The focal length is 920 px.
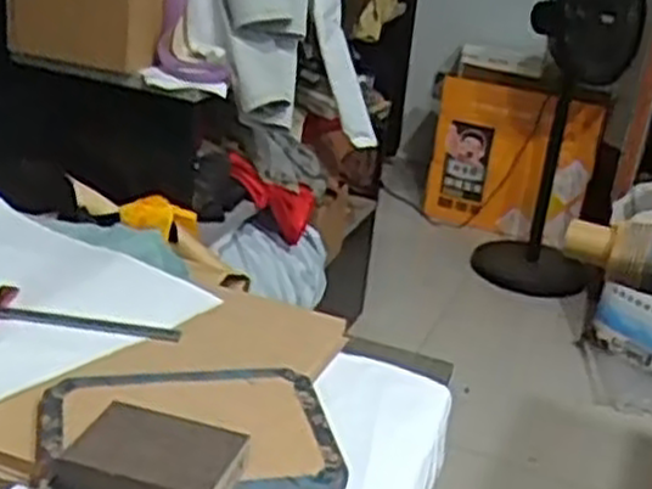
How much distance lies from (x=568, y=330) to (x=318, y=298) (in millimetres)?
1007

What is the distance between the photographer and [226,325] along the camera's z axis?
796 mm

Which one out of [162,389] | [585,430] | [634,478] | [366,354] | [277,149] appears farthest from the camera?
[585,430]

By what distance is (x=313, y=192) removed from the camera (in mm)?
1660

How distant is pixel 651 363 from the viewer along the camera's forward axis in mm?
2155

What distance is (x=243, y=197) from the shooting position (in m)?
1.534

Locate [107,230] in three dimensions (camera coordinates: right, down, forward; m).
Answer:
(-0.298, -0.019, 1.268)

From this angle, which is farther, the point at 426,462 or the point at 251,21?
the point at 251,21

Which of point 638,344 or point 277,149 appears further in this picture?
point 638,344

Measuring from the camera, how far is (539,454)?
6.288ft

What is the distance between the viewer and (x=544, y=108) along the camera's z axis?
8.780 feet

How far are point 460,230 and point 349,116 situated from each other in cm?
131.8

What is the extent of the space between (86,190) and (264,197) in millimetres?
332

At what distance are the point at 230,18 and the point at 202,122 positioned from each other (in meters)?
0.213

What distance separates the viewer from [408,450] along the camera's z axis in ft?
2.309

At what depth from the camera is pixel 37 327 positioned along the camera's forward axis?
30.16 inches

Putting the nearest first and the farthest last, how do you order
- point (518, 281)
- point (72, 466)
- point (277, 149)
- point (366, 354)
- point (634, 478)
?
point (72, 466)
point (366, 354)
point (277, 149)
point (634, 478)
point (518, 281)

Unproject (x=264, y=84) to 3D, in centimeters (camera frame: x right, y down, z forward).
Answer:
(-9.3, -24.1, 139.4)

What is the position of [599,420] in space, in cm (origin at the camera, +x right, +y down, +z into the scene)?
(62.4, 40.1, 210.1)

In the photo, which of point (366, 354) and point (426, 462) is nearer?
point (426, 462)

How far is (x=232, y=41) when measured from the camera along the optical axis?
135.9cm

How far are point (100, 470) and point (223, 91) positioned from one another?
79.6cm

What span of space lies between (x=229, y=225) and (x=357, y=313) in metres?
0.892
